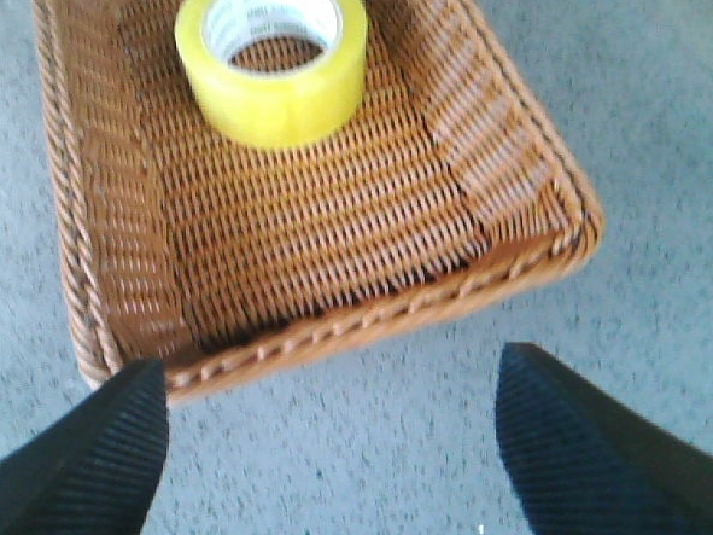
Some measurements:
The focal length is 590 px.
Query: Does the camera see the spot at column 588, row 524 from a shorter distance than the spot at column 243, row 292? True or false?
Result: True.
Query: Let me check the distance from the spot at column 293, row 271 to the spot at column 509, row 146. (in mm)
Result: 132mm.
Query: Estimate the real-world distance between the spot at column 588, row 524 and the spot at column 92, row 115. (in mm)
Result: 314mm.
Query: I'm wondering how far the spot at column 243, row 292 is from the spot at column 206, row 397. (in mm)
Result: 56mm.
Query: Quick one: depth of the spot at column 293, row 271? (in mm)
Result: 321mm.
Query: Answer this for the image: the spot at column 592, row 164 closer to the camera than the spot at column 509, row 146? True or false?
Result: False.
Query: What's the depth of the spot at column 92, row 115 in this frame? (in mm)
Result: 317mm.
